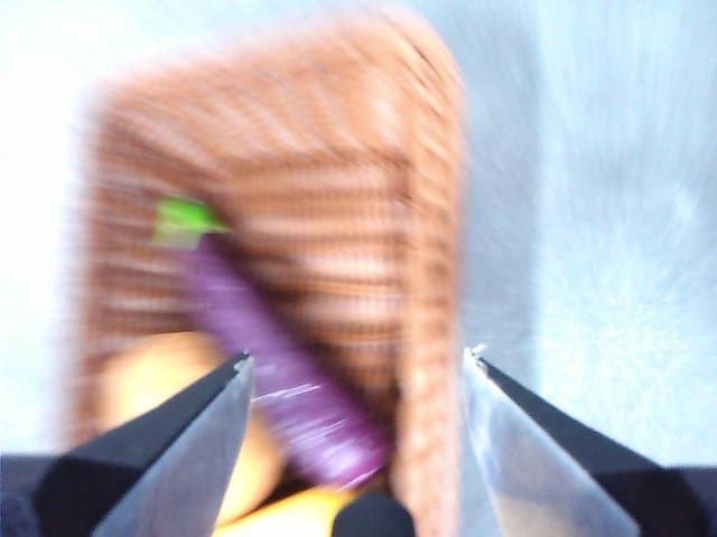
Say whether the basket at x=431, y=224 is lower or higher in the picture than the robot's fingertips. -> higher
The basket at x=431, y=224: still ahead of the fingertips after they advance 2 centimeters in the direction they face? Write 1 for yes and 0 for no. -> 1
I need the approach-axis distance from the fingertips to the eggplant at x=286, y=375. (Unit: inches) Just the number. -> 2.6
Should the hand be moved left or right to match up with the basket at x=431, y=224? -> right
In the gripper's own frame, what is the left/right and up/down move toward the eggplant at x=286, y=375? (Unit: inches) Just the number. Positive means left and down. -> [1.3, 1.8]
